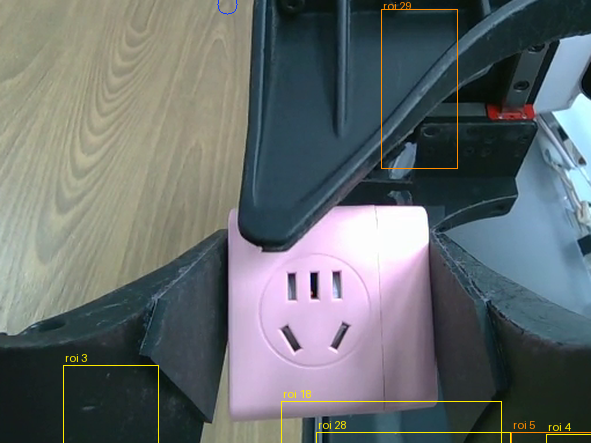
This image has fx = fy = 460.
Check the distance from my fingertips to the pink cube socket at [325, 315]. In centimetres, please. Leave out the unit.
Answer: 2.9
